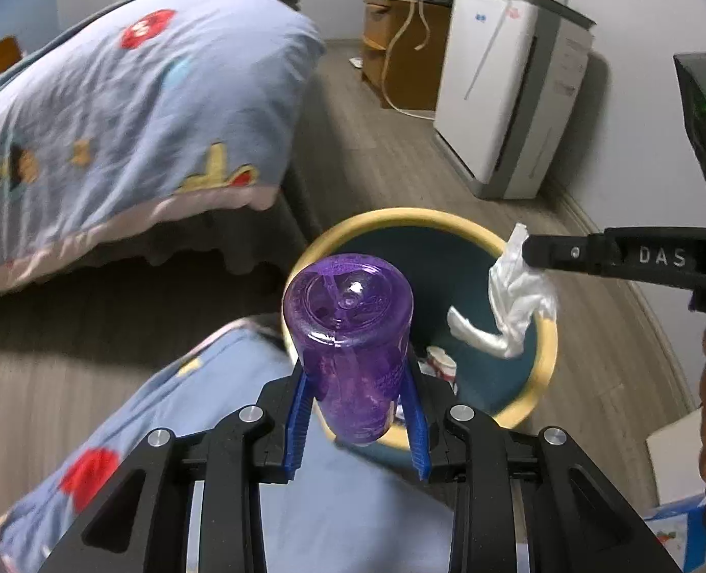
<question>Could you check which is nearer to the camera, the point at (x=249, y=437) or the point at (x=466, y=67)?</question>
<answer>point at (x=249, y=437)</answer>
<question>Range to the point at (x=563, y=247)? [cm] Leave out the unit.</question>
<answer>13.3</answer>
<question>What depth does the camera see the point at (x=178, y=257) at? [cm] Leave out the unit.</question>
<answer>62.9</answer>
<question>The point at (x=337, y=528): how much farther than the point at (x=471, y=464)? [cm] Leave out the unit.</question>
<answer>12.5</answer>
<question>What is the Euclidean distance between the point at (x=249, y=437) and the point at (x=471, y=464)? [cm] Leave out the unit.</question>
<answer>5.4</answer>
<question>How far is the point at (x=323, y=458) from where the picture was taken? [cm] Leave out the unit.</question>
<answer>21.5</answer>
<question>Find the real distance, not the image one, between the point at (x=323, y=458) and the point at (x=563, y=247). [cm] Leave out the unit.</question>
<answer>21.7</answer>
